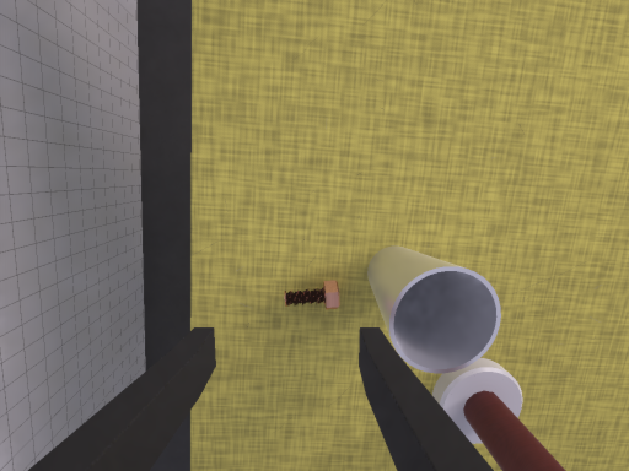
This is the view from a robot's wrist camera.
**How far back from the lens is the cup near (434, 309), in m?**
0.276 m

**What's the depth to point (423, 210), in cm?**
31.0 cm

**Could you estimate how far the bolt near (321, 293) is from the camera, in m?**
0.301 m

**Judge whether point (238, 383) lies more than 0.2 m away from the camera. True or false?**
true

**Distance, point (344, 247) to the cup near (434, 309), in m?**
0.097 m

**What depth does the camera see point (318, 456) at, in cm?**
35.4 cm

